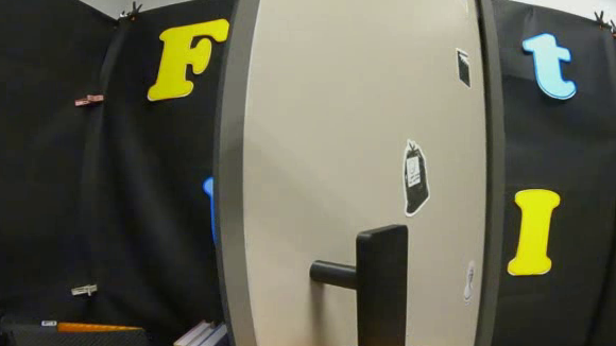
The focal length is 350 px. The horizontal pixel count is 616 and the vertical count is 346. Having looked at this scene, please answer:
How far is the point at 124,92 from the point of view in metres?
1.017

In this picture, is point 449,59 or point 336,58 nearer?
point 336,58

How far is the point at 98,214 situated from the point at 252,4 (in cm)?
114.3

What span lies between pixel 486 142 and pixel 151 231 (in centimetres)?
97.4

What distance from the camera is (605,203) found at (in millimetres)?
743

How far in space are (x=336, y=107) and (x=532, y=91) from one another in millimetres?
965

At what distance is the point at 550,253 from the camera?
2.557ft

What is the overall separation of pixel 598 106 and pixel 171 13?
4.915ft

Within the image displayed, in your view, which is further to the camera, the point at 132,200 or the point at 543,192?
the point at 132,200

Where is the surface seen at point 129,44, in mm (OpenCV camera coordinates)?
(-686, -539, 1046)

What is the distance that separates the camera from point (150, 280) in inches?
38.70

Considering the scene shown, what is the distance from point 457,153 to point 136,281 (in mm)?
1099

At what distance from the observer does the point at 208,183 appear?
3.100 ft

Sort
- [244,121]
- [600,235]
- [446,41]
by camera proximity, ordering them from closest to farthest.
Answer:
[244,121] < [446,41] < [600,235]

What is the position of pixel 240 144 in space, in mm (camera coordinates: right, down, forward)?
(-25, -12, 121)

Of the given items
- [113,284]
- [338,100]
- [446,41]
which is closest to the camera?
[338,100]

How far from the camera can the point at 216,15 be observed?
39.17 inches

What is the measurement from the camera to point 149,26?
104.4cm

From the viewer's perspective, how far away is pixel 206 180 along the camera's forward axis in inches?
37.25

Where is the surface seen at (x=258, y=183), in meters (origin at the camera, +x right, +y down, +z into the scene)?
(-0.019, 0.004, 0.126)

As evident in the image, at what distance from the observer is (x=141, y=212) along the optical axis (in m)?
0.986

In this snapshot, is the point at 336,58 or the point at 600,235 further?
the point at 600,235

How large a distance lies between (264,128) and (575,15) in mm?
1321
